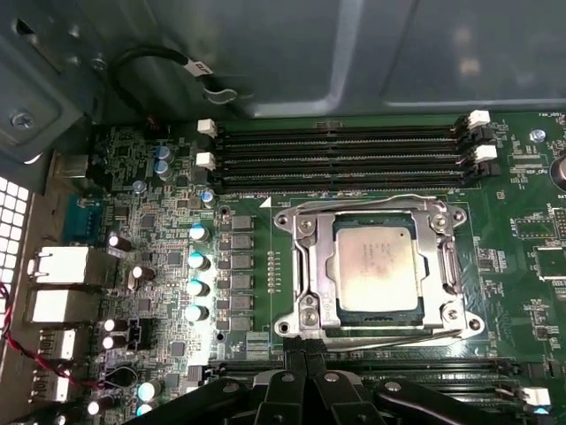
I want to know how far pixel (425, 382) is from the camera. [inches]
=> I'd say 6.4 in.
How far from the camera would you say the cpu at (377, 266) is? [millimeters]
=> That's 174 mm.
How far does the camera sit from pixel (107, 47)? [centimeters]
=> Depth: 15.3 cm.
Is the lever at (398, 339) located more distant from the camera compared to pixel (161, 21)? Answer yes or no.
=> Yes
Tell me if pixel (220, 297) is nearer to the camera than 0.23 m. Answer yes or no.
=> Yes
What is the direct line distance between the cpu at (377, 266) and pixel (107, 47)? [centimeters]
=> 16.1 cm or so.
